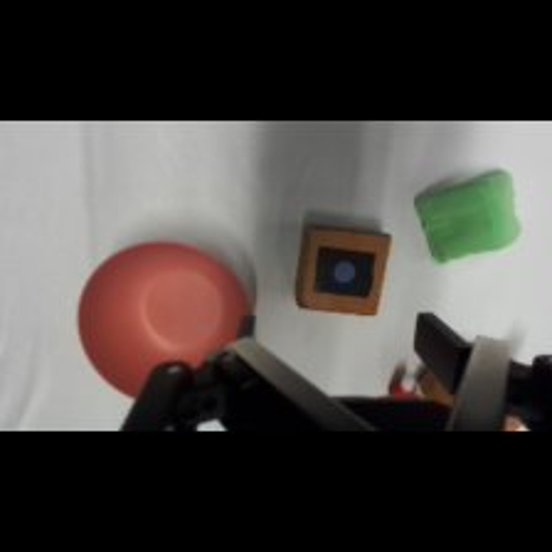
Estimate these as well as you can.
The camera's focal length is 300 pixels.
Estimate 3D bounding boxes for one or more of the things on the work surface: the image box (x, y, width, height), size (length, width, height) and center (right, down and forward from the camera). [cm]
green cloth: [416, 170, 104, 94]; [8.6, 7.5, 5.1]; [20.3, -6.2, 31.3] cm
red bowl: [79, 244, 172, 153]; [16.6, 14.5, 5.6]; [-11.7, 3.8, 32.5] cm

